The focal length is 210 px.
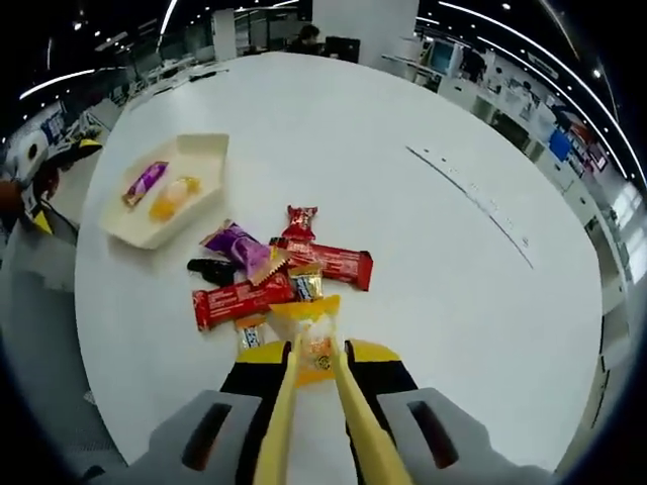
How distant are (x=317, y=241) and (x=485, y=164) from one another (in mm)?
418

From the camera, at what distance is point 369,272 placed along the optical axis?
184mm

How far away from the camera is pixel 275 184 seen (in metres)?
0.245

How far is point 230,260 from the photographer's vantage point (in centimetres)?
18.0

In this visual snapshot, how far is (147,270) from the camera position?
176 mm

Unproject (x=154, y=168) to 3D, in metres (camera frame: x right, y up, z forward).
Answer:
(-0.250, 0.120, 0.236)

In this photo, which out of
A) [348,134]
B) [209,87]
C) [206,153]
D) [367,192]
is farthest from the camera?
[209,87]

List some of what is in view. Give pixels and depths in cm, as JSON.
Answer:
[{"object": "white counter", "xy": [425, 253], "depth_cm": 20.4}]

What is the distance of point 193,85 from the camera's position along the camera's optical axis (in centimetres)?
60.5

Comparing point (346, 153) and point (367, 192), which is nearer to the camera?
point (367, 192)

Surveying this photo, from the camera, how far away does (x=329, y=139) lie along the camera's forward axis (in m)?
0.307

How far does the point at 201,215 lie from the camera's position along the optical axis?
0.700 feet

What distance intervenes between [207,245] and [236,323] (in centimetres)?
8.0

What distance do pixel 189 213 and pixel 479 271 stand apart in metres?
0.325

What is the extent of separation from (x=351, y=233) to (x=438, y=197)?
14.5 centimetres

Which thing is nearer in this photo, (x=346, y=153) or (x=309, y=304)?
(x=309, y=304)

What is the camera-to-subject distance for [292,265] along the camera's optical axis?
17.5 centimetres

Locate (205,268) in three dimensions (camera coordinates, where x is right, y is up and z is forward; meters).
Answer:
(-0.103, -0.019, 0.174)
